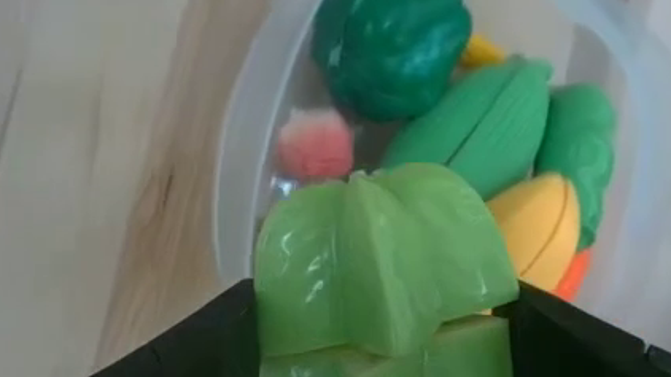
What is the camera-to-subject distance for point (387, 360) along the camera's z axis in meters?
0.09

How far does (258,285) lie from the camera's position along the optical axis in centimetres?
9.5

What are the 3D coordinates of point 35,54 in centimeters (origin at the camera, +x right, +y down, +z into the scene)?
(-9.9, -4.4, 17.1)

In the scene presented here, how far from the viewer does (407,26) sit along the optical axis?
16.7 centimetres

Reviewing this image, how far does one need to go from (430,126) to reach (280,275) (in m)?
0.10

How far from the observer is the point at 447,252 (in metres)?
0.09

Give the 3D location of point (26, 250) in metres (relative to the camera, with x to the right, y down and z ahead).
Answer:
(-0.104, 0.021, 0.172)

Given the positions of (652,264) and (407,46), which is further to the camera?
(652,264)

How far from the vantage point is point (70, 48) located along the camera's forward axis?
0.17 metres

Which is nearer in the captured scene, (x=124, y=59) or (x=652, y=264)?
(x=124, y=59)

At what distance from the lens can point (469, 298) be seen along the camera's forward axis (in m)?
0.09

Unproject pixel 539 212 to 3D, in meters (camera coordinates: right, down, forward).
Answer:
(0.063, 0.007, 0.158)

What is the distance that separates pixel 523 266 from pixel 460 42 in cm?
7.7

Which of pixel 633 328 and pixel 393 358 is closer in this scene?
pixel 393 358

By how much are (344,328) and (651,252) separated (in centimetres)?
25.2

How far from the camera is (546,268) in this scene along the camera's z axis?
156 millimetres

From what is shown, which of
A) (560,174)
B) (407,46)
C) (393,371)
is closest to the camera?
(393,371)

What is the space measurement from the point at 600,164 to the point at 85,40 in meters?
0.19

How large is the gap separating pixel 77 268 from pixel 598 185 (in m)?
0.19

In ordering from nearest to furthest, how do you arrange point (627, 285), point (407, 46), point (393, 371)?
point (393, 371)
point (407, 46)
point (627, 285)

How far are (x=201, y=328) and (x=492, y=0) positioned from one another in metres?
0.21

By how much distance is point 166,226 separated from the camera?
0.616 feet

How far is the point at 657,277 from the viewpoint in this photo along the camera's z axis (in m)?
0.28
